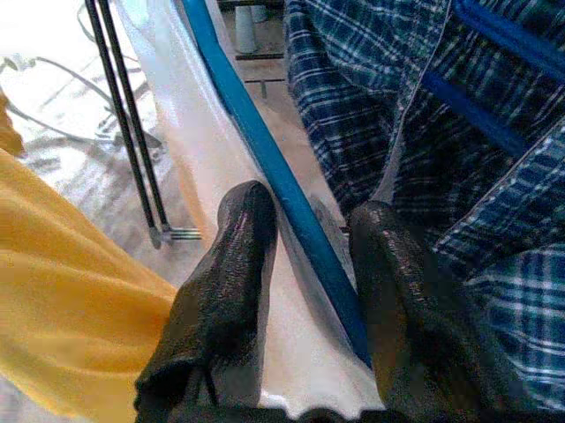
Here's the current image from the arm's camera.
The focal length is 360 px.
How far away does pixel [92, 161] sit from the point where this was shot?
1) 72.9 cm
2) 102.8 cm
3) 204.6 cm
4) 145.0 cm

2

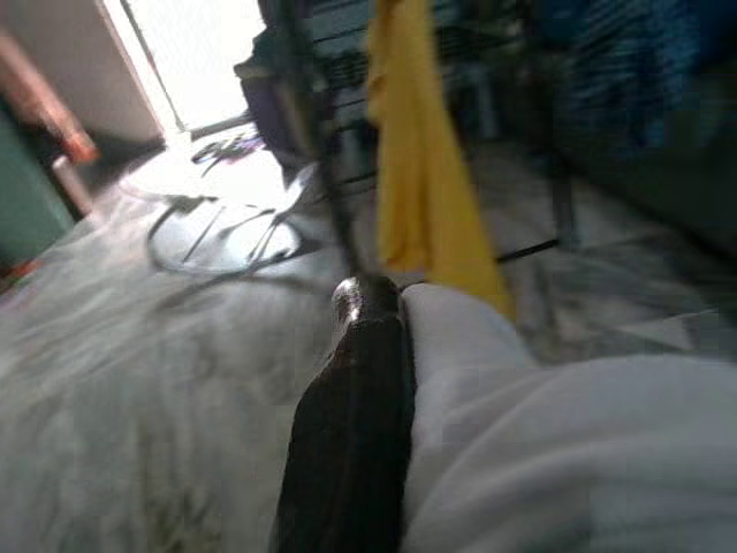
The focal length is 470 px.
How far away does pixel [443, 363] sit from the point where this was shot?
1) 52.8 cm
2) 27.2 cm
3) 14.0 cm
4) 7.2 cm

4

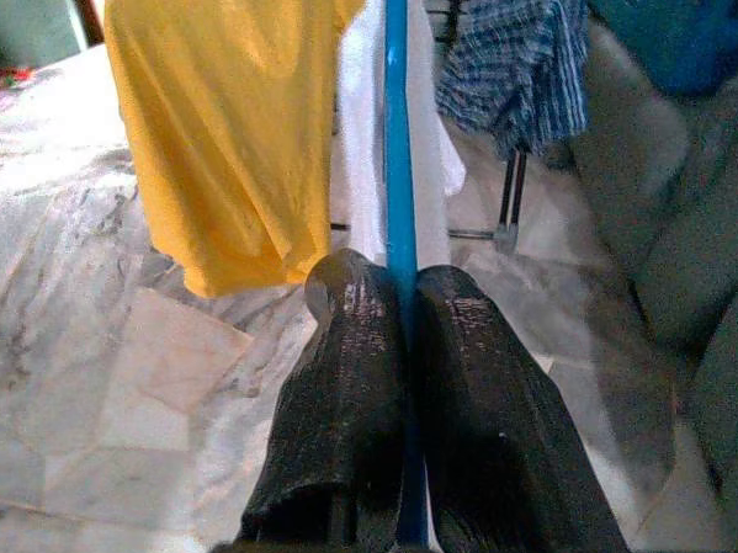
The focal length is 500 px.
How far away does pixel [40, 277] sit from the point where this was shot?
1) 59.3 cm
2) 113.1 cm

2

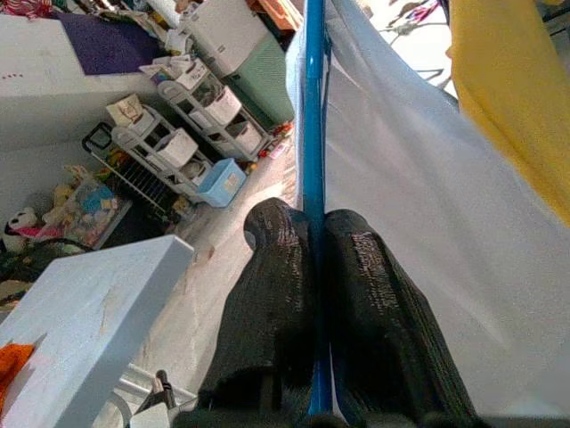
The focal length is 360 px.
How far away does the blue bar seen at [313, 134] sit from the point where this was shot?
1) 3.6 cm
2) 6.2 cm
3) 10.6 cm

3

